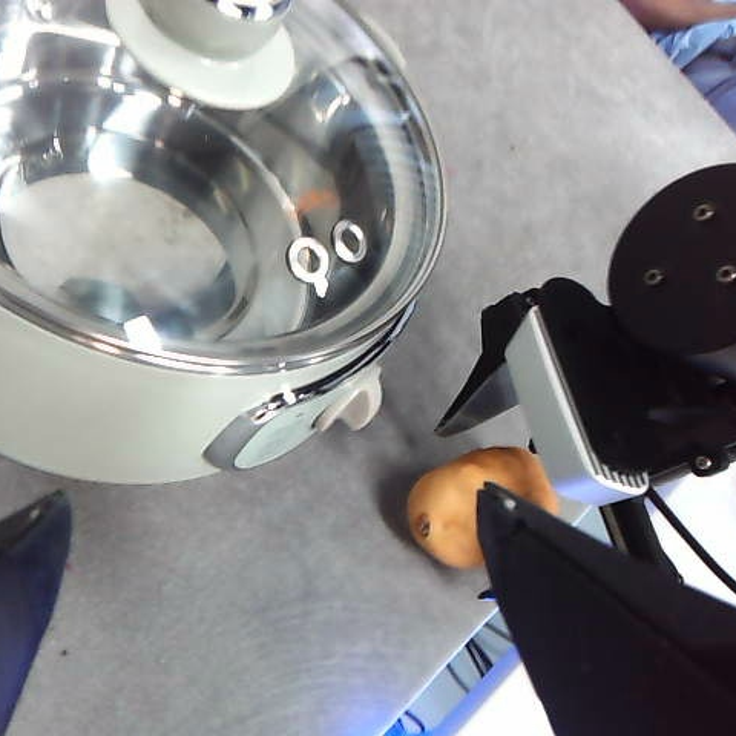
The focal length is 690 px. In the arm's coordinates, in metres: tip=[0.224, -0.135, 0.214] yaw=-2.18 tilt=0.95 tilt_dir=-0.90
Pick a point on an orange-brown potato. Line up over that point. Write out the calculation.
Orange-brown potato: at (440, 506)
Where the gripper would land: (99, 666)
Gap right in the image ≈ 0.164 m
Gap up in the image ≈ 0.080 m
Image right, in the arm's axes = (cos(yaw), sin(yaw)) = (cos(-2.18), sin(-2.18)) = (-0.572, -0.820)
Image up, in the arm's axes = (-sin(yaw), cos(yaw)) = (0.820, -0.572)
Move = gap right · image right + gap up · image up = 0.164 · (-0.572, -0.820) + 0.080 · (0.820, -0.572) = (-0.028, -0.180) m
Target = tip + move = (0.224, -0.135) + (-0.028, -0.180) = (0.196, -0.315) m
Length of the move = √((-0.028)² + (-0.180)²) = 0.182 m
Lined up to begin with (within 0.02 m)? 0.182 ≥ 0.02, so no
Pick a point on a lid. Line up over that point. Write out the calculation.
Lid: at (192, 184)
Where the gripper would land: (99, 666)
Gap right in the image ≈ 0.016 m
Gap up in the image ≈ 0.253 m
Image right, in the arm's axes = (cos(yaw), sin(yaw)) = (cos(-2.18), sin(-2.18)) = (-0.572, -0.820)
Image up, in the arm's axes = (-sin(yaw), cos(yaw)) = (0.820, -0.572)
Move = gap right · image right + gap up · image up = 0.016 · (-0.572, -0.820) + 0.253 · (0.820, -0.572) = (0.198, -0.158) m
Target = tip + move = (0.224, -0.135) + (0.198, -0.158) = (0.422, -0.293) m
Length of the move = √(0.198² + (-0.158)²) = 0.253 m
Lined up to begin with (within 0.02 m)? 0.253 ≥ 0.02, so no
